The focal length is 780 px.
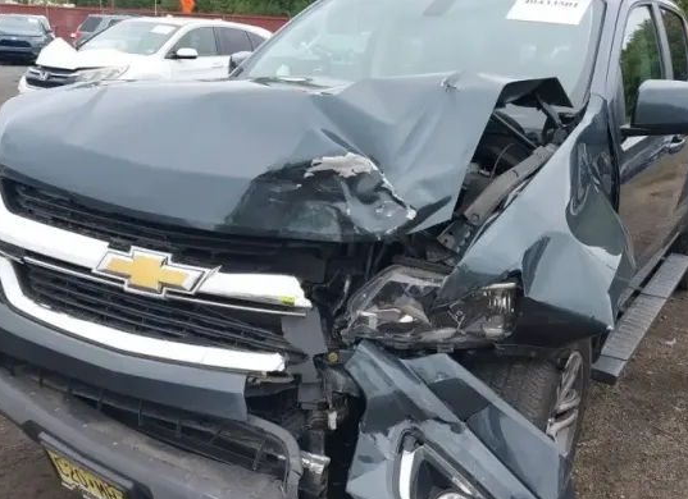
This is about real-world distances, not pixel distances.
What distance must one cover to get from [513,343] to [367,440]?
1.58 feet

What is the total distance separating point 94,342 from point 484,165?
1.32 m

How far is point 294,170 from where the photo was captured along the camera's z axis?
2.01m

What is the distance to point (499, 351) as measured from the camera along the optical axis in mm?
2105

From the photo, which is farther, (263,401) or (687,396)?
(687,396)

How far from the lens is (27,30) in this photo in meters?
25.2

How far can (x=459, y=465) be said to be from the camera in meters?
1.86

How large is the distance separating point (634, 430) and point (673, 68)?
2.06m

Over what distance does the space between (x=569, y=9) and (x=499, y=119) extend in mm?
1185

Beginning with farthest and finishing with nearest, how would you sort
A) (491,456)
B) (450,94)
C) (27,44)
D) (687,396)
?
(27,44), (687,396), (450,94), (491,456)

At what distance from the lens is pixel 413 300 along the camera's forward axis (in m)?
2.03

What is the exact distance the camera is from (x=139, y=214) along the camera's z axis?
205cm

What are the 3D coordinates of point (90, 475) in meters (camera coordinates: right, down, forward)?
(-0.69, 0.61, 2.14)

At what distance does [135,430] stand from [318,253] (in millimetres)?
717

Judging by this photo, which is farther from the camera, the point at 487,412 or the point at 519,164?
the point at 519,164

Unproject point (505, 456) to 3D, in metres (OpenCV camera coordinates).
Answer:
(0.40, 0.51, 1.92)

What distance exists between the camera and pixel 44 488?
2.97m

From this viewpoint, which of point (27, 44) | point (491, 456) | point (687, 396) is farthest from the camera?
point (27, 44)

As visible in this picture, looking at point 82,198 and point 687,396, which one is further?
point 687,396

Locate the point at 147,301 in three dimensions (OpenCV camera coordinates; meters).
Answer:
(-0.52, 0.14, 2.10)

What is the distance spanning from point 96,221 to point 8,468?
142cm

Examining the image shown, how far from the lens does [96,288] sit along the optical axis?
2.20 metres

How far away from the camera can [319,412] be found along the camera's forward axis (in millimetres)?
1995
